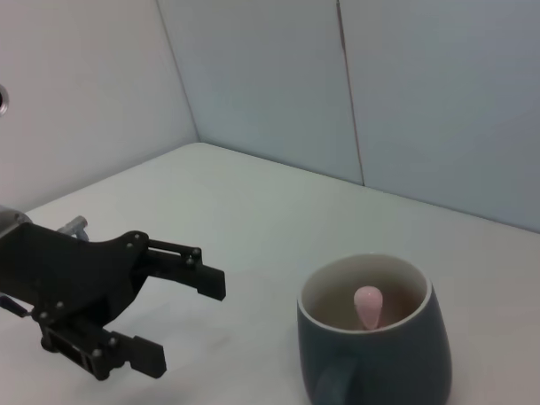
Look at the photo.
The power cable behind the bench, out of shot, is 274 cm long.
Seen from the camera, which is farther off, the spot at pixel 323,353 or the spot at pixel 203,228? the spot at pixel 203,228
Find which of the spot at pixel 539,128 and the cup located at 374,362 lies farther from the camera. the spot at pixel 539,128
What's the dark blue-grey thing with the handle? A mug
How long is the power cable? 274 cm
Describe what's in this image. A black robot gripper reaches in from the left over a white surface with light panels behind it, near a dark blue-grey mug that has a pink-tipped object inside.
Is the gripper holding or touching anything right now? No, nothing
